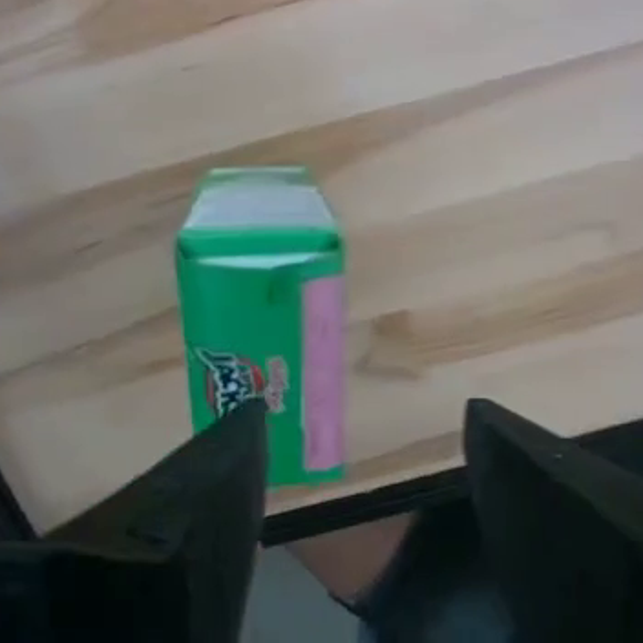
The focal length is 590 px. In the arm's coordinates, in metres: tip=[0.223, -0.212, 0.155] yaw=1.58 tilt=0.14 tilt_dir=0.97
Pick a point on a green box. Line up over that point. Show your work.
Green box: at (258, 249)
Spot straight below the gripper: (337, 332)
Error right in the picture ≈ -0.018 m
Error up in the picture ≈ 0.021 m
Picture right, in the arm's axes = (cos(yaw), sin(yaw)) = (cos(1.58), sin(1.58)) = (-0.009, 1.000)
Picture up, in the arm's axes = (-sin(yaw), cos(yaw)) = (-1.000, -0.009)
Move = error right · picture right + error up · picture up = -0.018 · (-0.009, 1.000) + 0.021 · (-1.000, -0.009) = (-0.021, -0.018) m
Goal = tip + move = (0.223, -0.212) + (-0.021, -0.018) = (0.202, -0.230) m
Distance to move = √((-0.021)² + (-0.018)²) = 0.028 m
Already lined up (within 0.02 m)? 0.028 ≥ 0.02, so no
